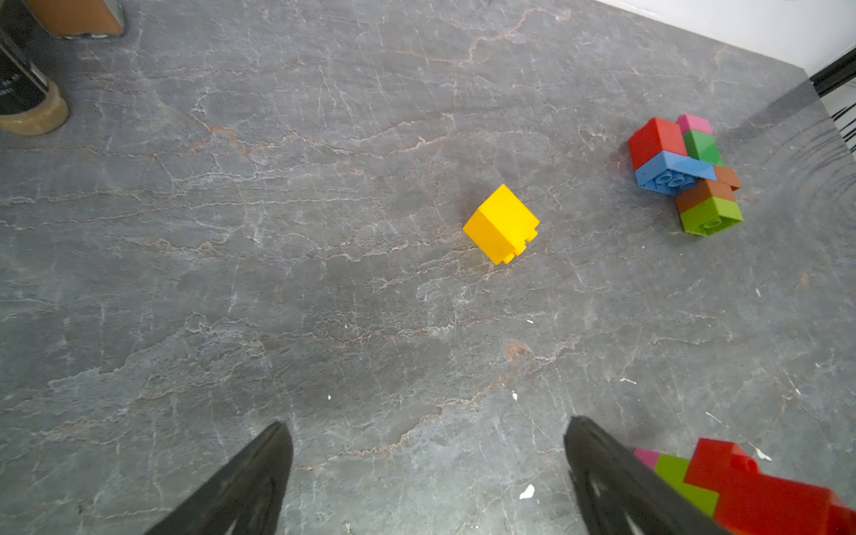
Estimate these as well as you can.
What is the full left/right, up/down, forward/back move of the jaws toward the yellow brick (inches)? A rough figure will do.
2 in to the right, 1 in up, 5 in forward
